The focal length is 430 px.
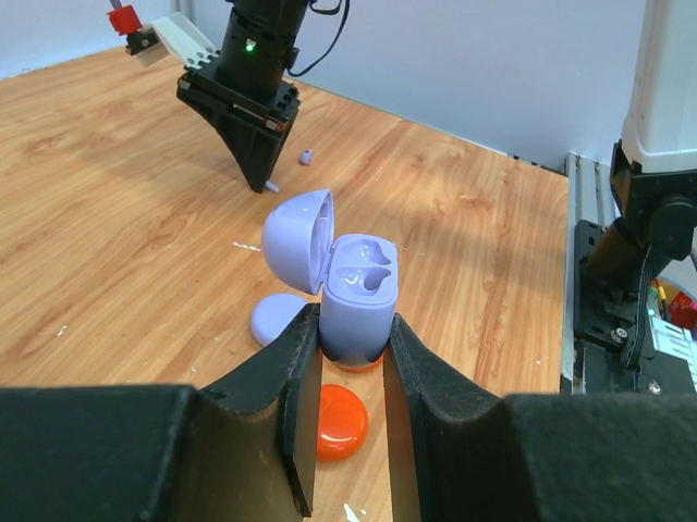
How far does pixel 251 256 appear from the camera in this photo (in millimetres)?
383

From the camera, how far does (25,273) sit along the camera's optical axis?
0.33 metres

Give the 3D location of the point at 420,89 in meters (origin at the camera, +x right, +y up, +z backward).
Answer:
(0.111, 0.296, -0.715)

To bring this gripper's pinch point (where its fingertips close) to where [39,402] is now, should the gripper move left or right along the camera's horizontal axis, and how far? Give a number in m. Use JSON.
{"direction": "left", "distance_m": 0.024}

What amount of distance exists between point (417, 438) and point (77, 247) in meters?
0.38

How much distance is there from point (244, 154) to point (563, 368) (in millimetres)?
353

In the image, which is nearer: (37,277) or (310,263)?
(310,263)

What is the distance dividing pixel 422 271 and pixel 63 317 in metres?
0.30

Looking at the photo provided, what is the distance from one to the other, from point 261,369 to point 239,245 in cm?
31.7

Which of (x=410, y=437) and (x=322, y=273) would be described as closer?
(x=410, y=437)

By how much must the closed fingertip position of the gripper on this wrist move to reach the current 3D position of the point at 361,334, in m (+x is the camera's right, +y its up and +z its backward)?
(0.002, 0.001, 0.040)

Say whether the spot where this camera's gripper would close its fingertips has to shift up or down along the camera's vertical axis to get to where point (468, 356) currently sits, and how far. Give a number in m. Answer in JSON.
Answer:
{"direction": "down", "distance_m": 0.056}

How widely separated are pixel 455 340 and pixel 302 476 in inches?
11.08

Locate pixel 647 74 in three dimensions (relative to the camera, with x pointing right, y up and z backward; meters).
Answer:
(0.216, 0.141, -0.310)

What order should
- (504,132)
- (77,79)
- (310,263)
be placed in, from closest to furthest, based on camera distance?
(310,263), (77,79), (504,132)

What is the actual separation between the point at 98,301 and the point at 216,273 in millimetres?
89

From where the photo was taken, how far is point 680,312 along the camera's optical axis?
1.435ft

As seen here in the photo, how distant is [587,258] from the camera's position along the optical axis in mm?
451

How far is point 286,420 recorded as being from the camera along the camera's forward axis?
7.4 cm

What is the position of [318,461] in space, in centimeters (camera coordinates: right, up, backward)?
(-2.3, -12.3, -26.4)

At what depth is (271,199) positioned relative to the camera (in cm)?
44.8

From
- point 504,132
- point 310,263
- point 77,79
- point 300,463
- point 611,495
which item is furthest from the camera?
point 504,132

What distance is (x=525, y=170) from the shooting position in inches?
24.05

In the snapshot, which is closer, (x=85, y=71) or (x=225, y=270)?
(x=225, y=270)

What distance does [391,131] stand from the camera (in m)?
0.62

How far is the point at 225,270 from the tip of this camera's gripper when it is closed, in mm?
243

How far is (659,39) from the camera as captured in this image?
0.29 m
